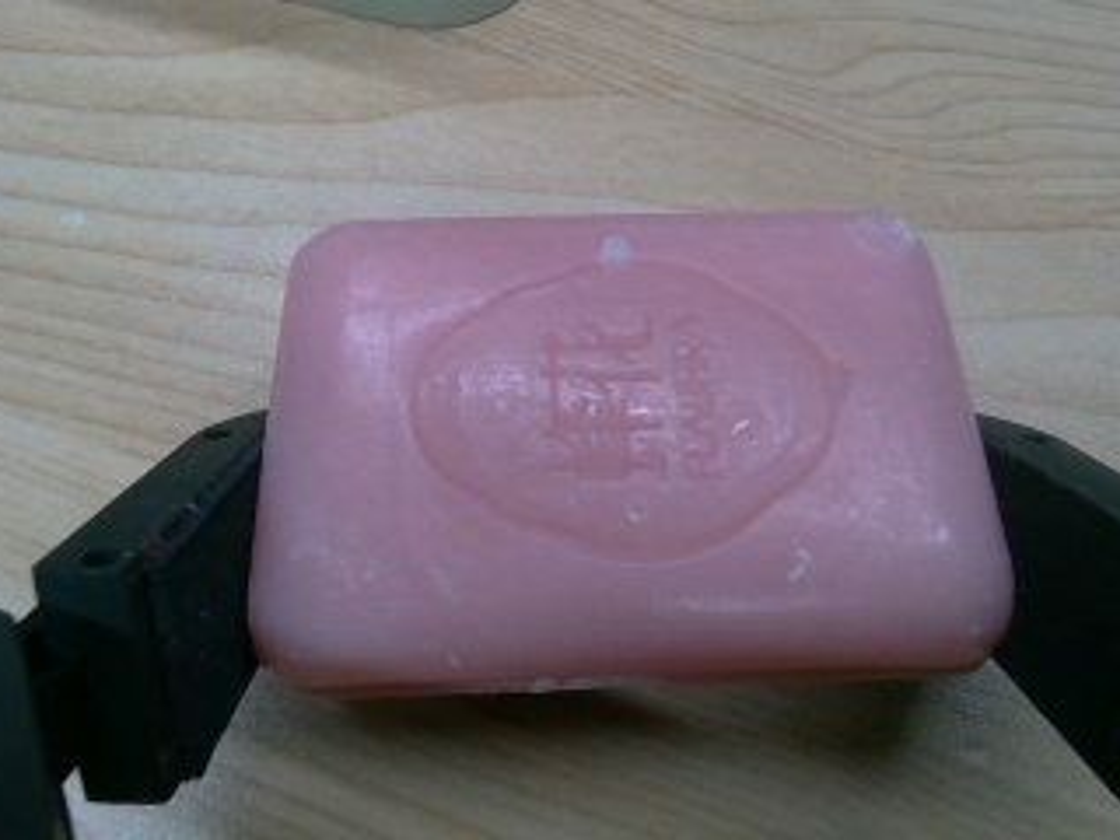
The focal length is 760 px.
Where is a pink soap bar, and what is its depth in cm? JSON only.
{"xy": [624, 474], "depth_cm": 7.0}
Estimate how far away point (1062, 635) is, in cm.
7.2
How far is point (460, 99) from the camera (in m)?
0.130
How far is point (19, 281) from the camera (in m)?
0.116
